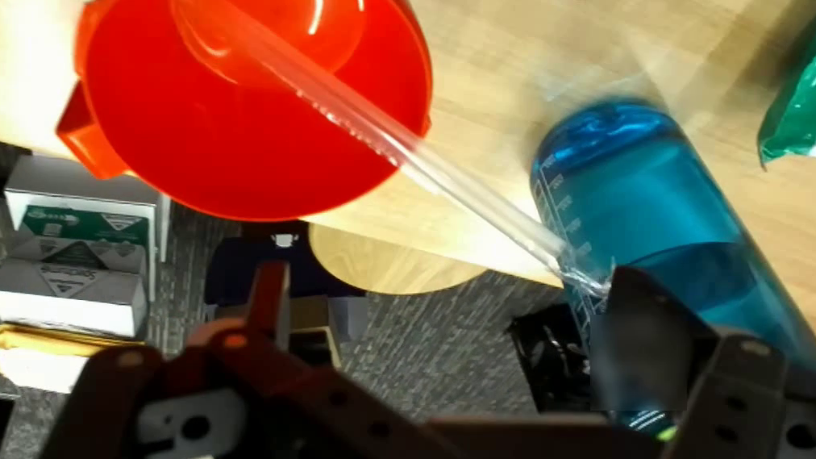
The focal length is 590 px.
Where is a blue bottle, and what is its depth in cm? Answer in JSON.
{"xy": [672, 183], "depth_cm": 29.9}
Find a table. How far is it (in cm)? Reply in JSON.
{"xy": [485, 31], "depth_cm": 30.7}
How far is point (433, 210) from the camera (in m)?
0.41
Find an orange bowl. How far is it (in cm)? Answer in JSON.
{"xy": [212, 151], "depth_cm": 29.6}
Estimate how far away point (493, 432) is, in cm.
9.3
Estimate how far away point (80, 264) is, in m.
1.63
